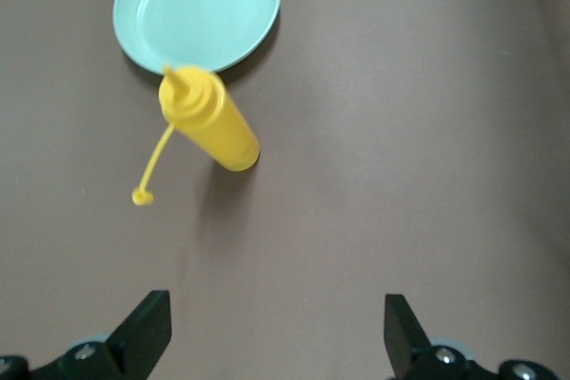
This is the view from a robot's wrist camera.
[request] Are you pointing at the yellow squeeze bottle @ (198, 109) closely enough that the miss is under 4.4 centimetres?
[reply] Nope.
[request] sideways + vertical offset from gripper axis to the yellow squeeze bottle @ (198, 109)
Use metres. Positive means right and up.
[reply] [-0.061, 0.089]
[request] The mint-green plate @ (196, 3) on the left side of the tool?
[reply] Yep.
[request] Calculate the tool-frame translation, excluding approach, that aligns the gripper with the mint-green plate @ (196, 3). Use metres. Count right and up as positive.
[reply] [-0.119, 0.226]
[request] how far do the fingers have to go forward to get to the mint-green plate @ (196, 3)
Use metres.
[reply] 0.308
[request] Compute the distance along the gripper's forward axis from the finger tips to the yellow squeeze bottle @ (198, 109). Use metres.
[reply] 0.100
